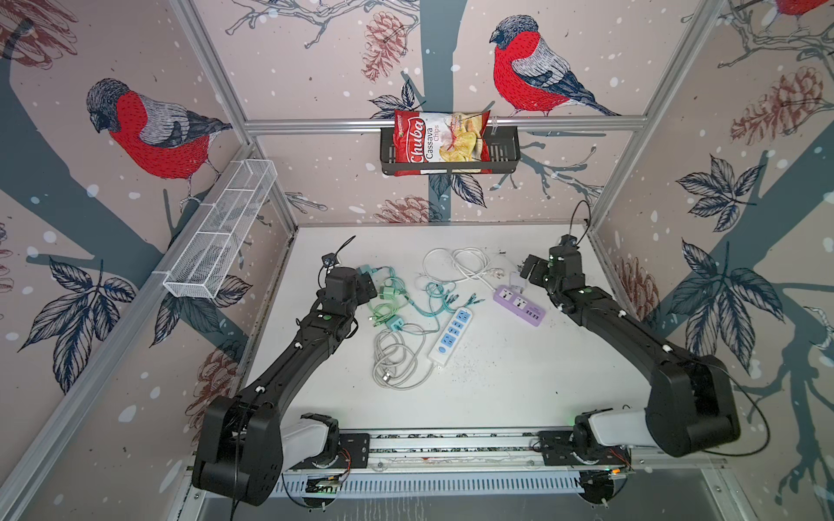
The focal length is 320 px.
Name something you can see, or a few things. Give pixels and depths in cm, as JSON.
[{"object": "white power strip cord", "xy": [464, 263], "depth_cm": 111.1}]
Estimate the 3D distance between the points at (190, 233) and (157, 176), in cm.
13.5
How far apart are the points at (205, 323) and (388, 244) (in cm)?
67.6
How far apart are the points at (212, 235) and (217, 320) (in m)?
0.241
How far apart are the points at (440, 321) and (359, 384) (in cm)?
29.4
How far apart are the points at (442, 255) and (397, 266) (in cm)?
16.7
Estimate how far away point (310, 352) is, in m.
0.537
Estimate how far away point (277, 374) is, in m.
0.479
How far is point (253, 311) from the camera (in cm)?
103.4
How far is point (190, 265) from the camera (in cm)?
70.5
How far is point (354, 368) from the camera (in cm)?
87.9
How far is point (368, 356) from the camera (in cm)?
90.2
